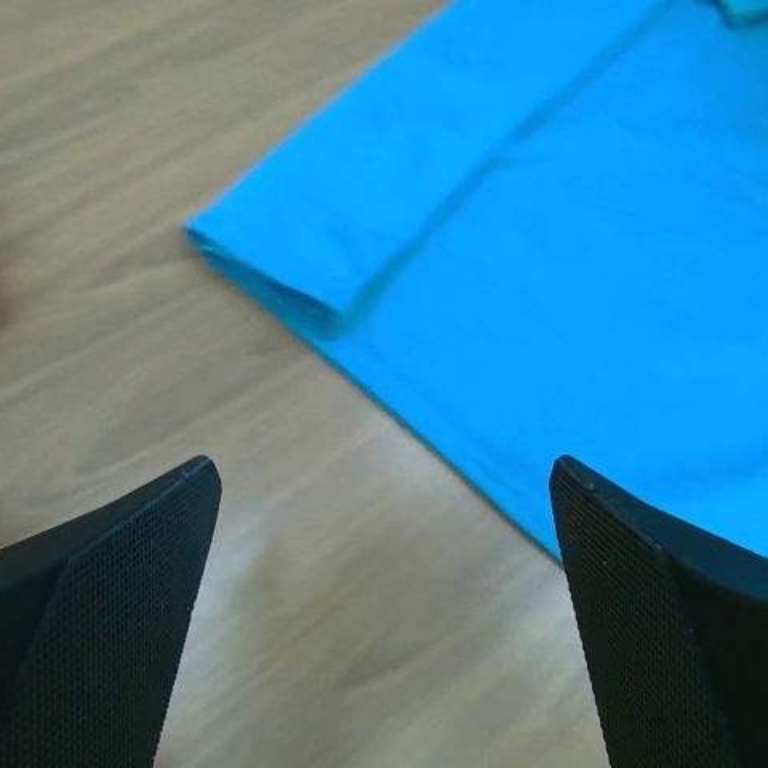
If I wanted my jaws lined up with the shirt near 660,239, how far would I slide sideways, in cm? 15.1 centimetres to the right
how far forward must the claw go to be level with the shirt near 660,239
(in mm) about 213 millimetres
